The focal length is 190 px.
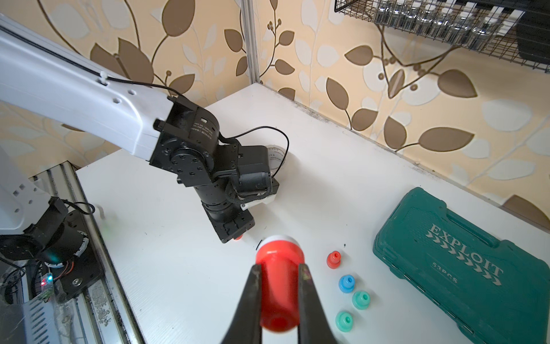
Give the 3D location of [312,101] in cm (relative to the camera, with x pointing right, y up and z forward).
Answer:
(12.9, 24.3, 74.8)

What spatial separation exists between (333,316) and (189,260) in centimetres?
30.1

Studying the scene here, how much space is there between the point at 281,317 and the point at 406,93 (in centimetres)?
61.7

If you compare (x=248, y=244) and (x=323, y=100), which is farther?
(x=323, y=100)

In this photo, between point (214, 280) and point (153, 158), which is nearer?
point (153, 158)

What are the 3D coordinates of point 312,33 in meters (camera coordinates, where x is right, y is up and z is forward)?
(0.105, 0.400, 0.612)

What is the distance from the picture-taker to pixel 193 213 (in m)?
0.48

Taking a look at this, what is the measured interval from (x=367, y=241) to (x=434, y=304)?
0.469ft

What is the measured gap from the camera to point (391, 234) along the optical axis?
0.38 meters

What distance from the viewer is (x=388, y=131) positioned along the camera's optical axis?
605mm

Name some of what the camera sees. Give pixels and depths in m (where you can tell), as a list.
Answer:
- red stamp [279, 250]
- table [178, 283]: 0.381 m

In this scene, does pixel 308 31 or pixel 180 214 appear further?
pixel 308 31

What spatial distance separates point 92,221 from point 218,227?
357mm

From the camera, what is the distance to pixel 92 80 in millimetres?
188

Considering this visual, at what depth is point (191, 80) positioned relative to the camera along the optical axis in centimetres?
74.2

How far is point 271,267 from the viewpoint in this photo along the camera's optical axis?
0.09 m

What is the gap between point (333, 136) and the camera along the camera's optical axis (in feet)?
2.17

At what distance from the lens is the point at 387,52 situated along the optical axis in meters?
0.50
